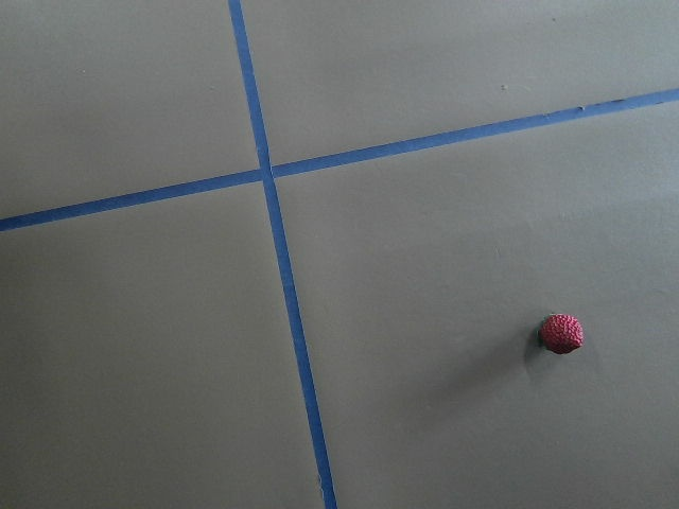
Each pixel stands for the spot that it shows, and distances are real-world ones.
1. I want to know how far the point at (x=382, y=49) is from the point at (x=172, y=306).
roughly 0.272 m
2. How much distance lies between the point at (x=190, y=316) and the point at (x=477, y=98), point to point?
roughly 0.295 m
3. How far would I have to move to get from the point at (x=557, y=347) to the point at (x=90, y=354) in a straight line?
roughly 0.366 m
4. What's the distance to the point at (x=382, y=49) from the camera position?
roughly 0.407 m
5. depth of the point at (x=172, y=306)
roughly 0.399 m
